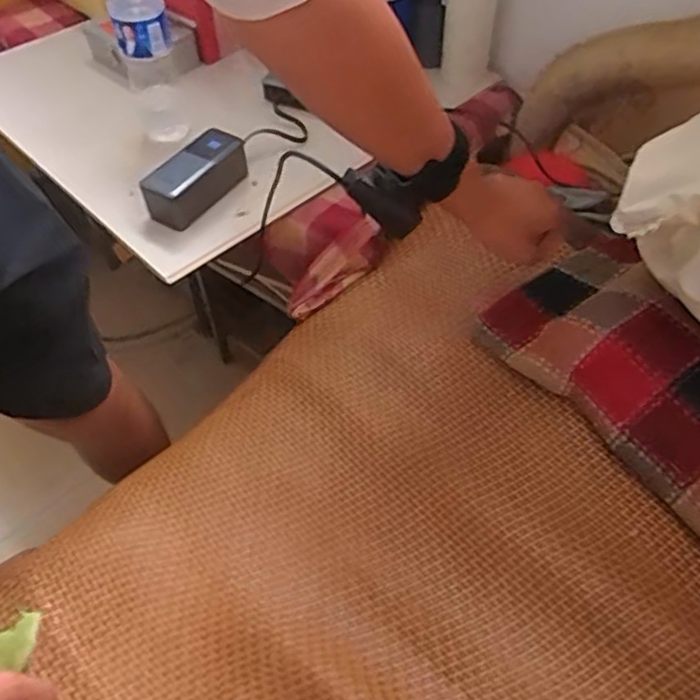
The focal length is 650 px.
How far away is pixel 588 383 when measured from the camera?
1.925 feet

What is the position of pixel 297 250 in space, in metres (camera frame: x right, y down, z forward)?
(-0.064, -0.122, 0.796)

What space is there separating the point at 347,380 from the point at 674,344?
0.310m

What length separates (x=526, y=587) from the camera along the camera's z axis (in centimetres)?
52.2

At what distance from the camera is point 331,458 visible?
0.625 m

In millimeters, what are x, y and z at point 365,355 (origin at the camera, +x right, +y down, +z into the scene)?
(17, 6, 692)

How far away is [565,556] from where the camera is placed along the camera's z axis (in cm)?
52.6

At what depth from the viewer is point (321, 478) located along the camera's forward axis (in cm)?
61.5

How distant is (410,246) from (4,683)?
570mm

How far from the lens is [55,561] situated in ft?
1.926

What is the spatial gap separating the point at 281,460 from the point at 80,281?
0.253 metres

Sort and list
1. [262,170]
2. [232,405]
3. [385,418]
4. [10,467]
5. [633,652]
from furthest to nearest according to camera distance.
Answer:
[10,467] → [262,170] → [232,405] → [385,418] → [633,652]

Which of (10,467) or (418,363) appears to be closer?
(418,363)

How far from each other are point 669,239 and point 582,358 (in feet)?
0.440

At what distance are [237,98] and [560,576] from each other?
2.466 feet

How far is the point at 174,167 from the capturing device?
745 mm

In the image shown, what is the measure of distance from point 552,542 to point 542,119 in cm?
60.8

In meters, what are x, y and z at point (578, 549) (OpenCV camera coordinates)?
(0.189, 0.166, 0.533)

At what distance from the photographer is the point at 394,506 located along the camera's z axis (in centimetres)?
58.3

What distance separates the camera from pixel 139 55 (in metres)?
0.758

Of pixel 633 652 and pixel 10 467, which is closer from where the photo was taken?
pixel 633 652

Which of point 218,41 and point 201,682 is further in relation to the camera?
point 218,41

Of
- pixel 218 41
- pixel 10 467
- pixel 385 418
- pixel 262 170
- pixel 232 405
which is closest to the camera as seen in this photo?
pixel 385 418
